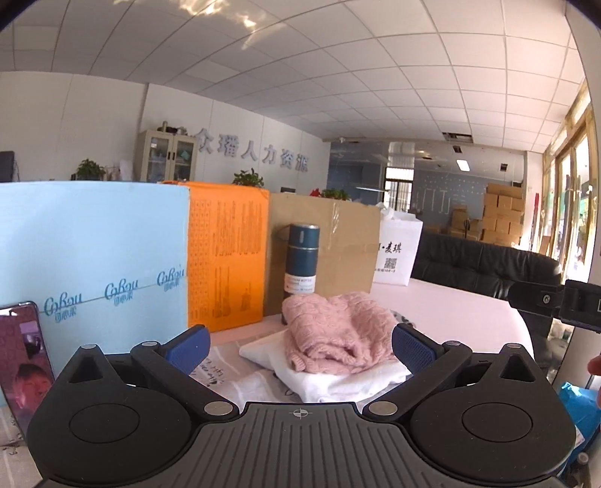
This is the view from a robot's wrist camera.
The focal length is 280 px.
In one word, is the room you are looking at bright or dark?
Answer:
Bright
Please report the distance between the lens and the table at pixel <462, 312>.
Answer:
Around 74.8cm.
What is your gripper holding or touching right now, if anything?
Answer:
The gripper's jaws are open and don't appear to be holding anything.
Distance, the white garment at pixel <338, 381> to the table at pixel <462, 312>?
Answer:
Around 58.7cm.
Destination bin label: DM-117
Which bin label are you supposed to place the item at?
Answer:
The item should go to the bin labelled DM-117.
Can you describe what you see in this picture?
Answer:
An open black gripper faces a table with a folded pink cloth on white fabric, a dark blue bottle and several large boxes, in an office-like room with Chinese characters on the wall.
